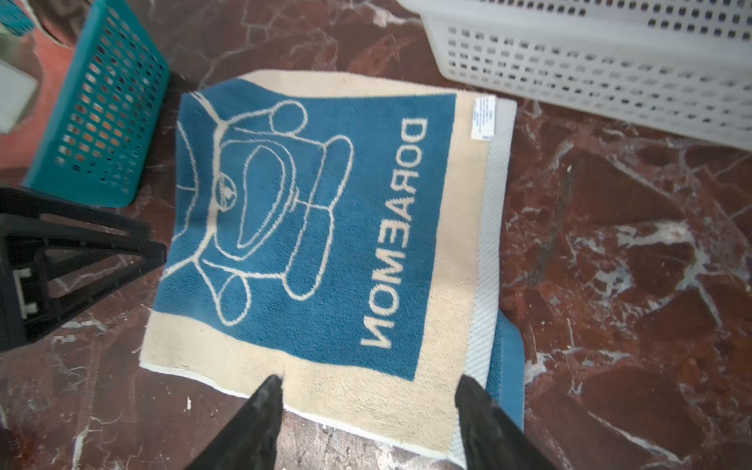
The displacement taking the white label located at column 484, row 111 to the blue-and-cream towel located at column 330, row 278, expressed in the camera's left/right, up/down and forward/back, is 151 millimetres to the left, 153 millimetres down and 2 millimetres back.
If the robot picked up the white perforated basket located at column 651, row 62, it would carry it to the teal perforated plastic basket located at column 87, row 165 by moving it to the left in the frame.
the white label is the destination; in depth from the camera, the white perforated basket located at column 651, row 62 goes farther
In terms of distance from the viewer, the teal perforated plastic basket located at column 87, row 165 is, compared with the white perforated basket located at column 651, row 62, farther.
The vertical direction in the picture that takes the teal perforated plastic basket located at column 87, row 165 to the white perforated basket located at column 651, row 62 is up.
